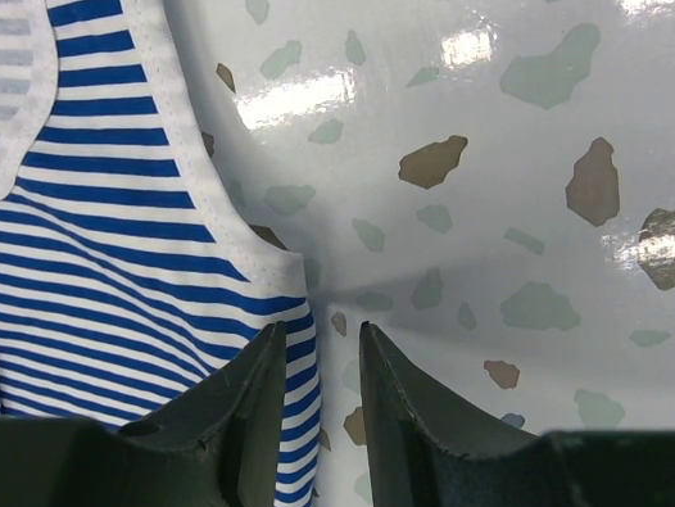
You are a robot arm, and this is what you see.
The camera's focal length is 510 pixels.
Of point (293,457) and point (239,13), the lower depth value goes to point (239,13).
The camera sees point (548,421) at a depth of six inches.
Point (209,302) has a depth from the camera of six inches.
The distance separating point (209,302) and point (492,130) is roughly four inches.
Judging by eye, point (326,331) is seven inches from the camera.
